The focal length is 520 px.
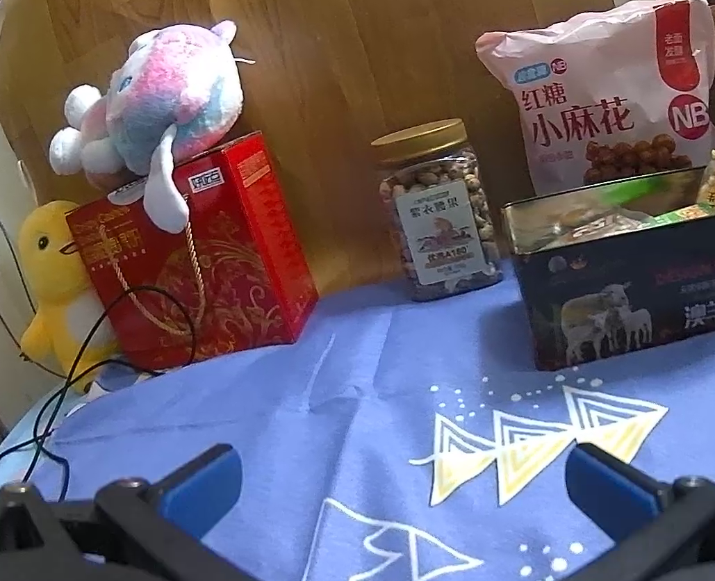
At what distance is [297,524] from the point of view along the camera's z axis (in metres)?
0.259

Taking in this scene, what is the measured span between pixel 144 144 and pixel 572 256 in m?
0.356

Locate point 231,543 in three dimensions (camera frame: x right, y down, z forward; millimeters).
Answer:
(-75, 142, 263)

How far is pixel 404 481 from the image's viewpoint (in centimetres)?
26.6

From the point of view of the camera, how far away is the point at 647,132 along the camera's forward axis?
1.303ft

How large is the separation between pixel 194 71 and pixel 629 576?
46.3 cm

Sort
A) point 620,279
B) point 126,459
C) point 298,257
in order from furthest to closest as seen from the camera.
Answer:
1. point 298,257
2. point 126,459
3. point 620,279

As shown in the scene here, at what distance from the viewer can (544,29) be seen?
42.6 centimetres

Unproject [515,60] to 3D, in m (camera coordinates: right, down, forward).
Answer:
(0.142, -0.218, 0.435)

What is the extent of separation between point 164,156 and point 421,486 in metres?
0.325

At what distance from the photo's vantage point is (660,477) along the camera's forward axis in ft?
0.674

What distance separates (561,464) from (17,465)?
1.680 ft

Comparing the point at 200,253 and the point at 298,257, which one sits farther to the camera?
the point at 298,257

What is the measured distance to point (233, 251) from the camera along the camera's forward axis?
0.464m

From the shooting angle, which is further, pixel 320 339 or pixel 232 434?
pixel 320 339

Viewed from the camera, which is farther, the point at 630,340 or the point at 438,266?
the point at 438,266

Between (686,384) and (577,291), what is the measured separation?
8.8cm

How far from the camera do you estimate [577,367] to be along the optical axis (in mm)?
307

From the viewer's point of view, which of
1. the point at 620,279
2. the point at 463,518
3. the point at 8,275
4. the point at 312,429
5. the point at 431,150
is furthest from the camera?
the point at 8,275

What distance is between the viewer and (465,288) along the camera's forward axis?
0.479m

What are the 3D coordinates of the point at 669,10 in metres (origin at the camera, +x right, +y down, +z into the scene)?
(0.282, -0.272, 0.369)

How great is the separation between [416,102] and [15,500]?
0.505 metres

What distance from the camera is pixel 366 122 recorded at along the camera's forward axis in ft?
1.722
